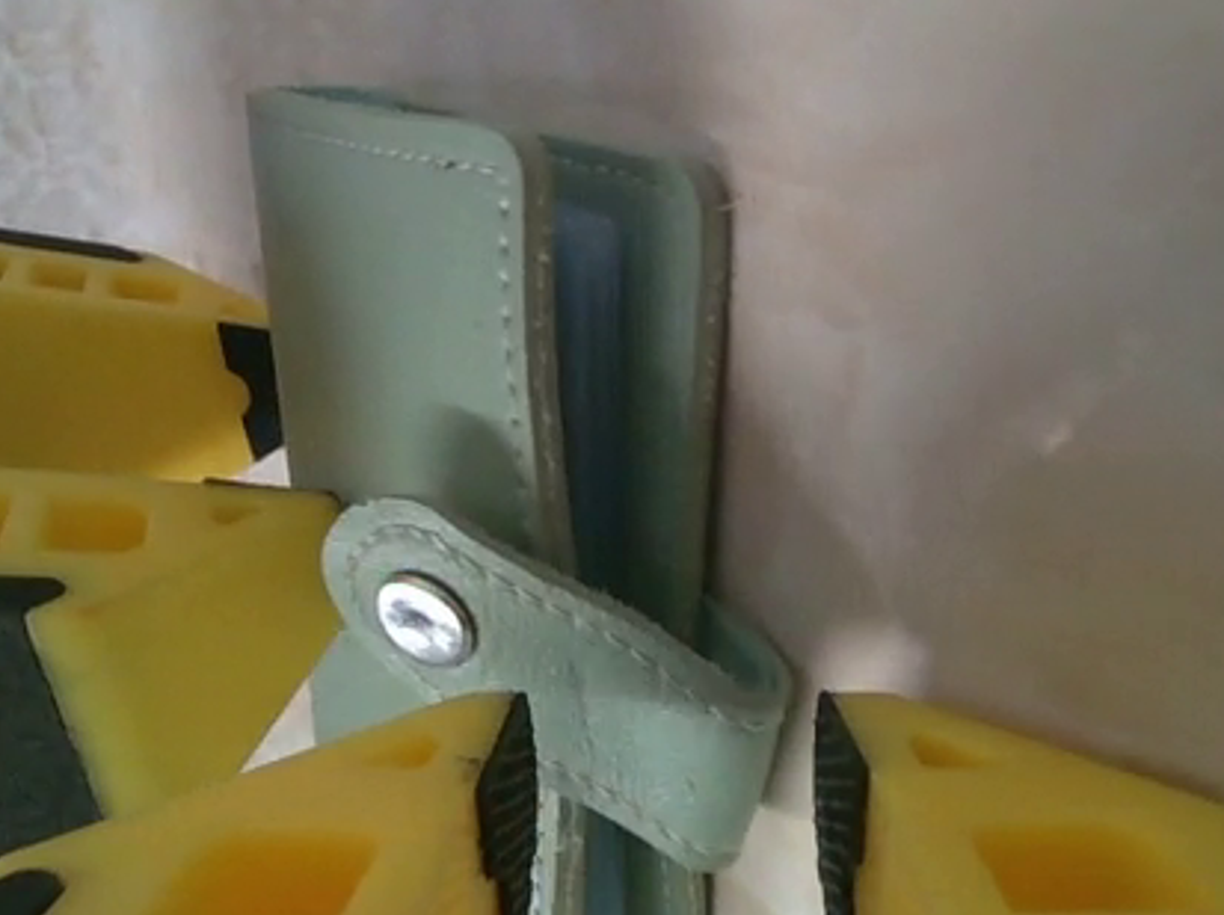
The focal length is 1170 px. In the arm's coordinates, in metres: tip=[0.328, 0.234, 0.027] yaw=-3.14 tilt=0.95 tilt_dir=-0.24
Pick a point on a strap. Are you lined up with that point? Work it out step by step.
Strap: pixel (582, 685)
Spot straight below the gripper: (728, 729)
Gap right in the image ~ -0.013 m
Gap up in the image ~ 0.000 m
Image right, in the arm's axes = (cos(yaw), sin(yaw)) = (cos(-3.14), sin(-3.14)) = (-1.000, -0.002)
Image up, in the arm's axes = (-sin(yaw), cos(yaw)) = (0.002, -1.000)
Move = gap right * image right + gap up * image up = -0.013 * (-1.000, -0.002) + 0.000 * (0.002, -1.000) = (0.013, 0.000) m
Target = tip + move = (0.328, 0.234) + (0.013, 0.000) = (0.341, 0.234) m
Length of the move = sqrt(0.013**2 + 0.000**2) = 0.013 m
Lined up (within 0.02 m)? 0.013 < 0.02, so yes
